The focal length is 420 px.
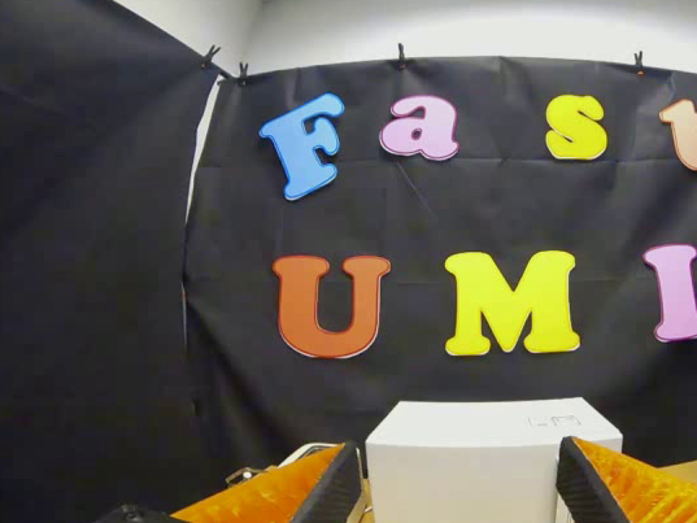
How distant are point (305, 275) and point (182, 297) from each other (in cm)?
35.8

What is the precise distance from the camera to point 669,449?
0.71 m

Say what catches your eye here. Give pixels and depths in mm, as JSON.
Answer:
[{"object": "microwave oven", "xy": [476, 467], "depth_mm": 507}]

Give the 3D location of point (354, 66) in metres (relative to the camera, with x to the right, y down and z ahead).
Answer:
(-0.017, -0.683, 1.173)

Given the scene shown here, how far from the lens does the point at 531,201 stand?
37.92 inches

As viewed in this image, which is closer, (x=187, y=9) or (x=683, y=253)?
(x=683, y=253)

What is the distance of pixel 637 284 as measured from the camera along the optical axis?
0.84 meters

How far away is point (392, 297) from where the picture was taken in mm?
1005

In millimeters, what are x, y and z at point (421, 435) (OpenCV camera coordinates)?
(96, 300, 575)

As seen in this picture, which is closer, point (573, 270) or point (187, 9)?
point (573, 270)

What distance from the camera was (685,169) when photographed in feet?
2.73

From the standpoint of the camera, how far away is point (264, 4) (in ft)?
6.59

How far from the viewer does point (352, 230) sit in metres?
1.06

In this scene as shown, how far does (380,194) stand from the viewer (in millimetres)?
1065

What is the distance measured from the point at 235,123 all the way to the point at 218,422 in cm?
97.2

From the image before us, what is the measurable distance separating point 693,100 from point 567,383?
1048 millimetres

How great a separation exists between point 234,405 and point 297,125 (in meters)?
0.89

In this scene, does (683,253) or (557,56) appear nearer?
(683,253)
